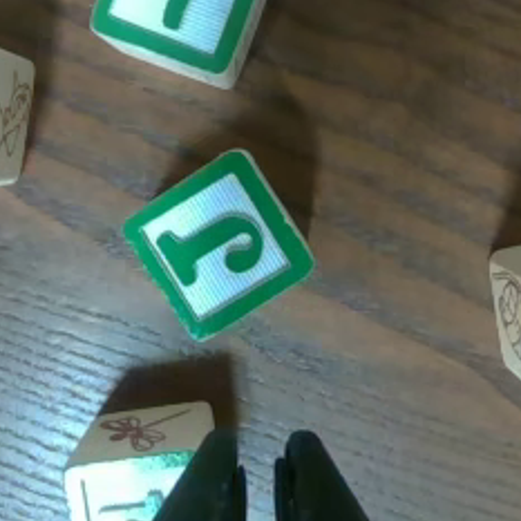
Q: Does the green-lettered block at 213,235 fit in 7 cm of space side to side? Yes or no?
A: Yes
